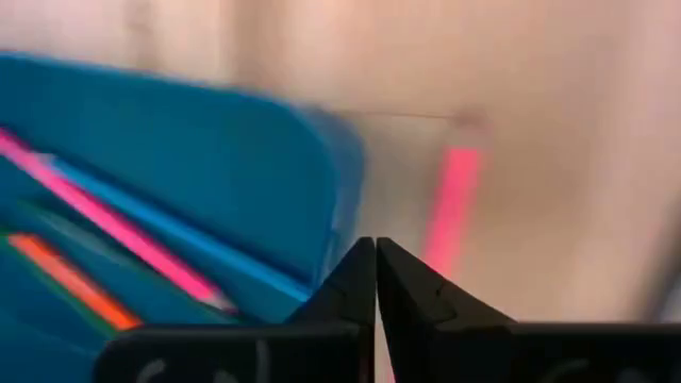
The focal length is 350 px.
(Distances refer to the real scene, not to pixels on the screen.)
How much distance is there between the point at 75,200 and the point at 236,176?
0.10 m

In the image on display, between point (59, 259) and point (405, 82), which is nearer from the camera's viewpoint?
point (405, 82)

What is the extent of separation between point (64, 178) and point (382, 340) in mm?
188

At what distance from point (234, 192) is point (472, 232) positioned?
10.6cm

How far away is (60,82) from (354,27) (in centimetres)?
15.6

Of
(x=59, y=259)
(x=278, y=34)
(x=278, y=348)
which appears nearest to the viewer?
(x=278, y=348)

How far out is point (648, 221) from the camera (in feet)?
0.38

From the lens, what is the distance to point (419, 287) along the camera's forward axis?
0.07 meters

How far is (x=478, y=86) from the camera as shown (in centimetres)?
12.0

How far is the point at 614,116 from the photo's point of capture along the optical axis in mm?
111

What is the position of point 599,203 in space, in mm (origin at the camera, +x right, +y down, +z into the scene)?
(89, 3, 119)

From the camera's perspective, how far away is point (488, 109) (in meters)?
0.12

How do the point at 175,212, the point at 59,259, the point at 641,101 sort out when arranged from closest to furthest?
the point at 641,101 < the point at 175,212 < the point at 59,259

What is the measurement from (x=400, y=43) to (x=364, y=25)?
1.5 cm

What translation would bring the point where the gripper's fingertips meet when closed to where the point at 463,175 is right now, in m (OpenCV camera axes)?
(0.035, -0.026, 0.020)

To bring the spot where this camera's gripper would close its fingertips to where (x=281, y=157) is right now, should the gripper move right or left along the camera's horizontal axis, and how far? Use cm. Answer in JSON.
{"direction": "left", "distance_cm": 3.7}

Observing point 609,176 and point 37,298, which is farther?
point 37,298

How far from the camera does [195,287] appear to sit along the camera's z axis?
6.97 inches

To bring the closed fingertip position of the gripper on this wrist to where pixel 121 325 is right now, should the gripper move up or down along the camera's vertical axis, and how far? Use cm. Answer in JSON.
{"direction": "down", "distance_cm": 5.9}

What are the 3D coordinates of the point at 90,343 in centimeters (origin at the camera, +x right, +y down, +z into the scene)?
(-16.2, 9.5, 21.8)

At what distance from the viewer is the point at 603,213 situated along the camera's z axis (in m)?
0.12

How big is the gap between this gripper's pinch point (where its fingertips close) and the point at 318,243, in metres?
0.05

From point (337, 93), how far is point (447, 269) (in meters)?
0.08

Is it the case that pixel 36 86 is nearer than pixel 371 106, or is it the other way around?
pixel 371 106

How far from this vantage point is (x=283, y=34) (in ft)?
0.44

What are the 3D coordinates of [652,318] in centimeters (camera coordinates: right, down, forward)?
(11.2, 4.5, 12.3)

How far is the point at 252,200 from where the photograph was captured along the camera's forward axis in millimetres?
159
